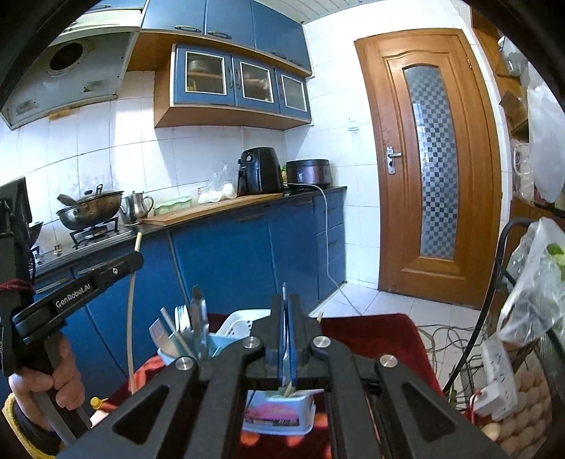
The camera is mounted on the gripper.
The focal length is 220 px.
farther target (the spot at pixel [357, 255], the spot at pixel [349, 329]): spot at pixel [357, 255]
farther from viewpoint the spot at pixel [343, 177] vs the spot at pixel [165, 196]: spot at pixel [343, 177]
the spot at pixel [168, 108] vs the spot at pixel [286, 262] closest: spot at pixel [168, 108]
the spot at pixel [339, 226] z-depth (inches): 60.4
